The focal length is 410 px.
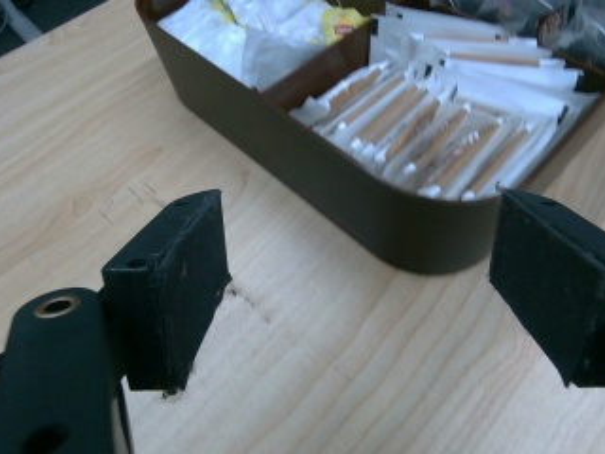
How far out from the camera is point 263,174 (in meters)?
0.246

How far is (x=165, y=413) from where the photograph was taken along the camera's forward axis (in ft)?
0.594

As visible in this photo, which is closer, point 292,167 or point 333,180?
point 333,180

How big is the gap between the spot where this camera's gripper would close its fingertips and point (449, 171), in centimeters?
7.4

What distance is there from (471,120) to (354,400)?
0.438 feet

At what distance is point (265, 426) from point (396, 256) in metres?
0.094

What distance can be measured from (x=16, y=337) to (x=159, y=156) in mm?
213

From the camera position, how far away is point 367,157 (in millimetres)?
175

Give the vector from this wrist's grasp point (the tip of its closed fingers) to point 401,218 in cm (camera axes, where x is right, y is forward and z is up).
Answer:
(2.3, 5.5, 0.6)

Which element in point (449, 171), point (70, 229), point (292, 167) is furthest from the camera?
point (70, 229)

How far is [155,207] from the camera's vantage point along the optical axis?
0.798 feet

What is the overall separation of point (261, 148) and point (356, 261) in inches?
3.21

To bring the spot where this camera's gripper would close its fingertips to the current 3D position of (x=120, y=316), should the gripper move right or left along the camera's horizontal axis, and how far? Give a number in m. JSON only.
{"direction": "left", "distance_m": 0.050}

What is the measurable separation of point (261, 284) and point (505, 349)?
11.8 cm

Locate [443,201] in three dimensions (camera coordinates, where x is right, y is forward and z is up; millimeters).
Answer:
(52, 148, 9)

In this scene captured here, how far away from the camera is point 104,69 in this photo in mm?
321

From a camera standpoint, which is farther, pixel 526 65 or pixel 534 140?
pixel 526 65

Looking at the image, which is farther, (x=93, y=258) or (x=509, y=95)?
(x=93, y=258)

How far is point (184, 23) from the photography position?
0.268 metres

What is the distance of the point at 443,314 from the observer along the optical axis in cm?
18.7

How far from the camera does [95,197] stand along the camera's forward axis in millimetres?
253

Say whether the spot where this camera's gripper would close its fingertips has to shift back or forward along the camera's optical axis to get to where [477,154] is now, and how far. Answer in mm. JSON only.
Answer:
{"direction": "forward", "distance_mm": 58}

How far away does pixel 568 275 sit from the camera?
0.249 ft

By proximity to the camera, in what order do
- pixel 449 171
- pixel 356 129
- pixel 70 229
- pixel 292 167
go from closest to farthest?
pixel 449 171 < pixel 356 129 < pixel 292 167 < pixel 70 229

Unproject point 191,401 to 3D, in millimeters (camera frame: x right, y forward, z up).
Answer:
(-48, 182, -76)

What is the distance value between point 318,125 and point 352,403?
0.126 meters

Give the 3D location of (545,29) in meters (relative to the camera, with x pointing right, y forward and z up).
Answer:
(0.123, 0.198, 0.100)
